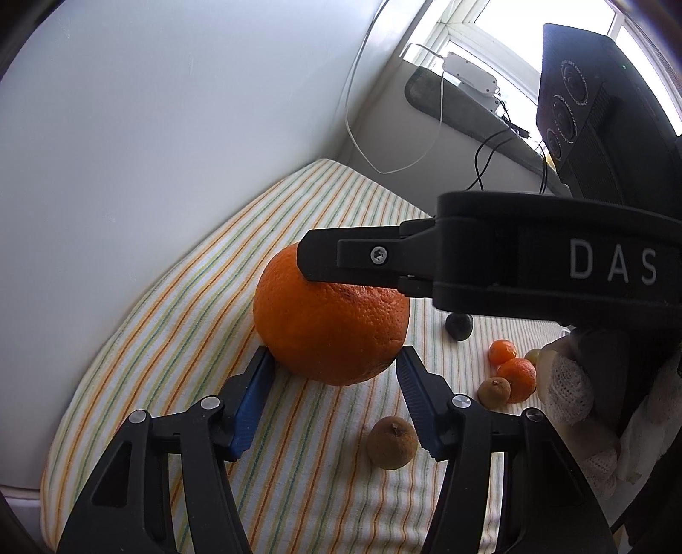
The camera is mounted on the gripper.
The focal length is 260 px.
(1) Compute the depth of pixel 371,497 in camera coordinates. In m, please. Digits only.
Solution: 0.095
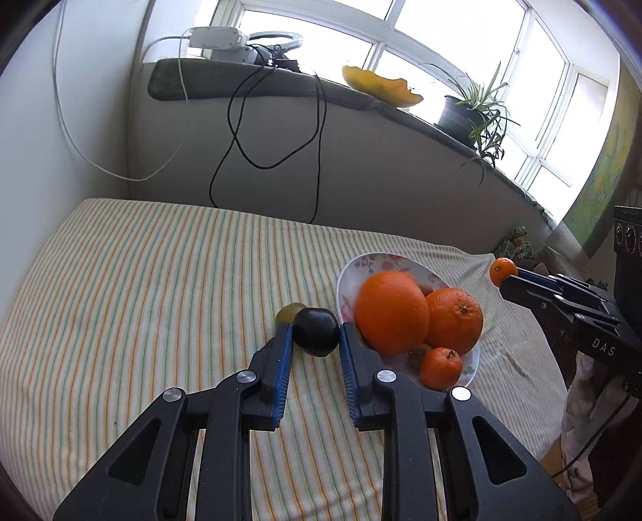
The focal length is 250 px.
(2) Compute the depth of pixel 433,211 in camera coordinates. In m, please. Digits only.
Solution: 0.602
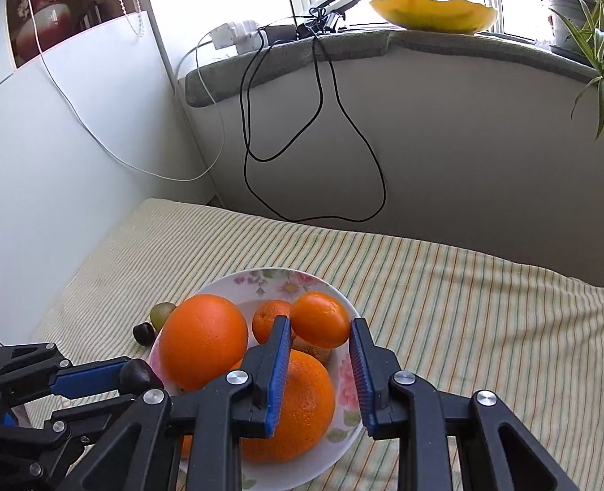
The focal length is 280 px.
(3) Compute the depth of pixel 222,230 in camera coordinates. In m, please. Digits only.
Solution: 0.340
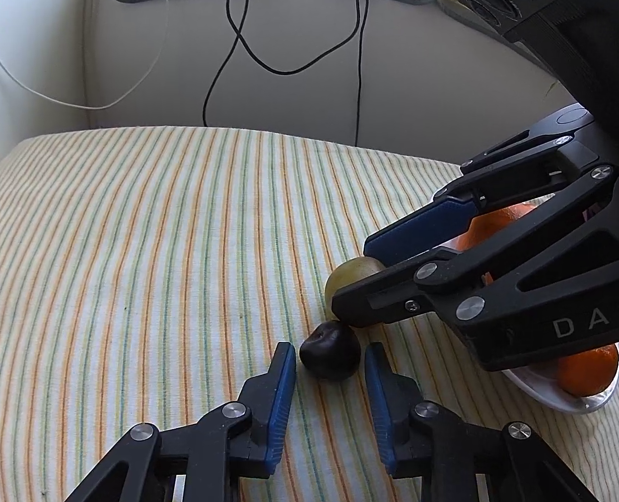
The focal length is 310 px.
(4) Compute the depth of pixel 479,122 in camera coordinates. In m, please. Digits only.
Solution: 0.447
